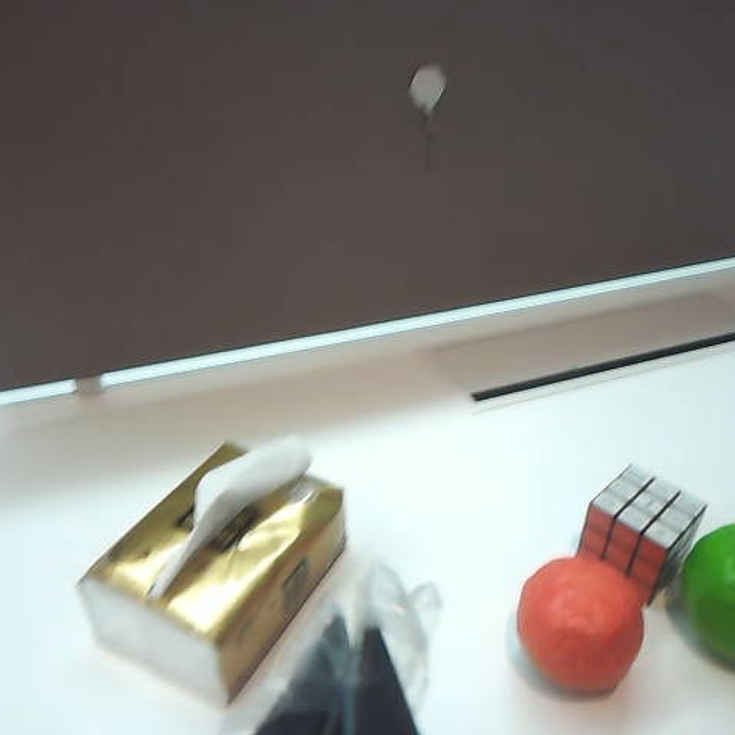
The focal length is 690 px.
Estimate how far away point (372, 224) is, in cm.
63.4
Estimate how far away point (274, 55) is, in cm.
51.7
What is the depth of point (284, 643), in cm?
42.7
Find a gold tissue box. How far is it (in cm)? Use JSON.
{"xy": [207, 634], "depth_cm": 36.5}
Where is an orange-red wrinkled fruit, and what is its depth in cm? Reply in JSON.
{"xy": [581, 616], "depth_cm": 37.9}
